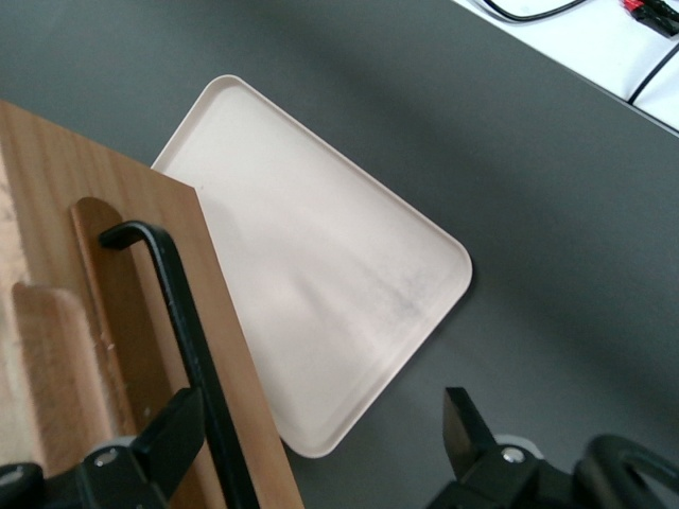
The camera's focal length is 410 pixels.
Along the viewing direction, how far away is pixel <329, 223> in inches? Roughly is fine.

17

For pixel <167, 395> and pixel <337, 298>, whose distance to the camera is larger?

pixel <337, 298>

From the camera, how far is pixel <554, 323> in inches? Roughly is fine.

14

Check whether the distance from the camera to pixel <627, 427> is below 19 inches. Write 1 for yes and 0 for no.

1

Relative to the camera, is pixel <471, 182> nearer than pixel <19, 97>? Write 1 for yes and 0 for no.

1

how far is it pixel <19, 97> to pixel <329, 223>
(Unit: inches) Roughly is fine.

21

